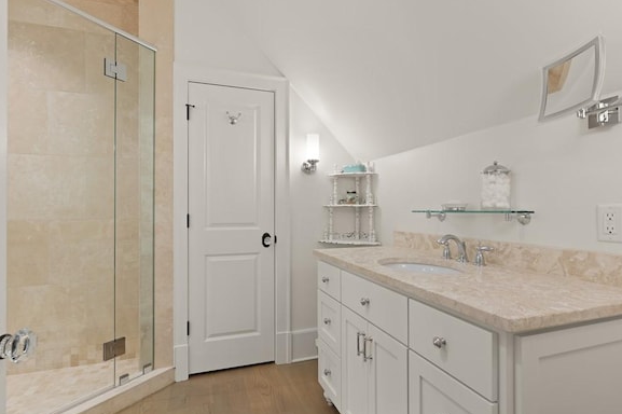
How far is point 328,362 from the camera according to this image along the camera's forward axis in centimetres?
195

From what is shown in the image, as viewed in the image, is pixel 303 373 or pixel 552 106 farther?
pixel 303 373

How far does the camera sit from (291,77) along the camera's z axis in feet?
8.67

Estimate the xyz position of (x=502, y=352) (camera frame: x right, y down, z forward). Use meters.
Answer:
(0.49, 0.37, 0.87)

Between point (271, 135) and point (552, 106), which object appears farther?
point (271, 135)

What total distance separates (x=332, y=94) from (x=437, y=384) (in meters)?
1.89

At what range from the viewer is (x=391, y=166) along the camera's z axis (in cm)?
247

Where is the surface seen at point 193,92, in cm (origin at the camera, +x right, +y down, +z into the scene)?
(-83, -81, 250)

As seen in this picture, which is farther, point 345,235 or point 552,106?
point 345,235

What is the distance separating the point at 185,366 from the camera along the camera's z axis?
2429 millimetres

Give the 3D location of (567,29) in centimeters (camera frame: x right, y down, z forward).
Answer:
(84, -58, 112)

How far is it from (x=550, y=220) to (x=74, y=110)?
2828 mm

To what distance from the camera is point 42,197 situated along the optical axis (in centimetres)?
231

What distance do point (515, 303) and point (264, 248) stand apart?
6.35 ft

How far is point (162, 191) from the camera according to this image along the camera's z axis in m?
2.42

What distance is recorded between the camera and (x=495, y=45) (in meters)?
1.32

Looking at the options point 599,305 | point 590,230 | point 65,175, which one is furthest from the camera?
point 65,175

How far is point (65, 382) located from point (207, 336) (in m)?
0.84

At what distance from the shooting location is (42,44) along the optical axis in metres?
2.31

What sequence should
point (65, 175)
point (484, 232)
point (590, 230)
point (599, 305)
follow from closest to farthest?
point (599, 305) → point (590, 230) → point (484, 232) → point (65, 175)

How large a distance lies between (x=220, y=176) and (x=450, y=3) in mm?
1797

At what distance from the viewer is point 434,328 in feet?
3.62

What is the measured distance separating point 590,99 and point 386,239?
164cm
